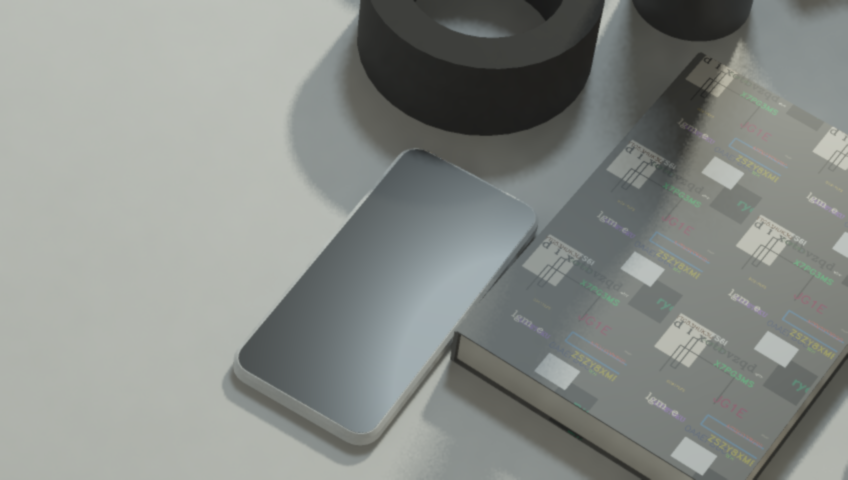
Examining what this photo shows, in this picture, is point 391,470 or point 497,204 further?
point 497,204

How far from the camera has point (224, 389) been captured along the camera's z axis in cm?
112.5

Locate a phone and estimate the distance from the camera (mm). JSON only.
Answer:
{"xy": [385, 296], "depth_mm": 1151}

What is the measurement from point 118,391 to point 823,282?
1.020ft

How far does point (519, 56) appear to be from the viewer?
3.898ft

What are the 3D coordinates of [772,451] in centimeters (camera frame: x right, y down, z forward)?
(14.9, 9.0, 112.7)

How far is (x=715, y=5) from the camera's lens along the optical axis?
1.247 metres

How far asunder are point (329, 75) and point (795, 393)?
27.3cm

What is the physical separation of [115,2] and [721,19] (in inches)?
11.36

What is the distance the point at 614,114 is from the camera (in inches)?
48.63

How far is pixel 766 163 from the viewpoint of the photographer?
1.195 metres

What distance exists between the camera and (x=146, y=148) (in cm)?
120.0

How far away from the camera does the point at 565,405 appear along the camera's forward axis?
3.664 feet

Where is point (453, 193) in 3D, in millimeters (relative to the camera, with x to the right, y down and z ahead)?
(13, -21, 1189)

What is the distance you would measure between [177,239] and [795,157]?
28.2cm

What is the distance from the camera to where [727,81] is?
122.3 centimetres

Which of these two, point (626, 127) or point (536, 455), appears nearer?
point (536, 455)
